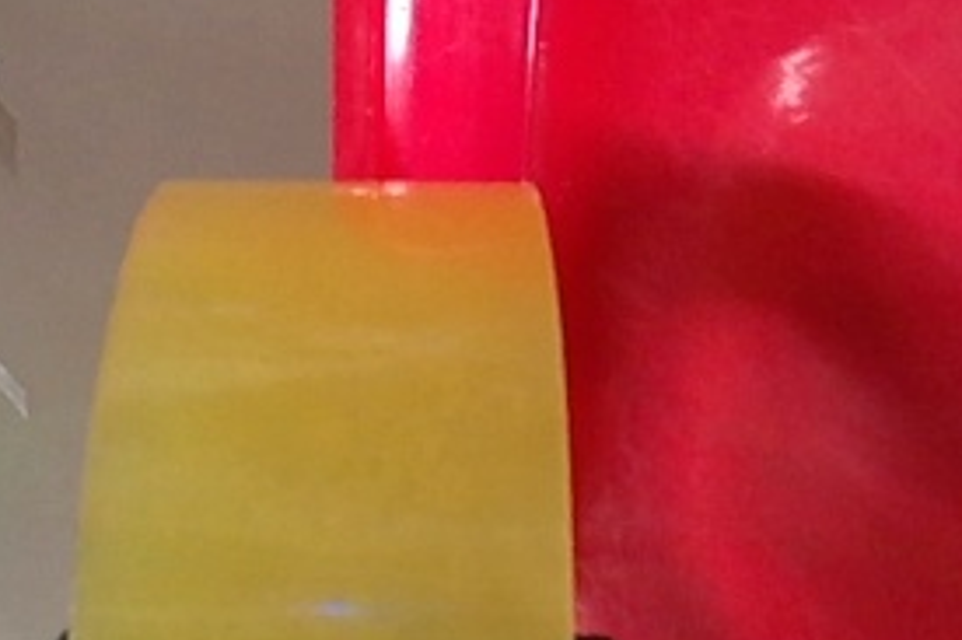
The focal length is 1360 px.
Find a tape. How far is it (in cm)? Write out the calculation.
Location: (323, 638)
Edge pixels: (75, 617), (571, 617)
Apparent size = 571 - 75 = 496 px
Physical size ≈ 4.8 cm
Distance = focal length · physical size / apparent size = 1360 · 4.8 / 496 = 13.2 cm
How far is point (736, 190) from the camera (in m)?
0.217
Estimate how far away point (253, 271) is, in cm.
15.1
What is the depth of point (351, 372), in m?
0.140
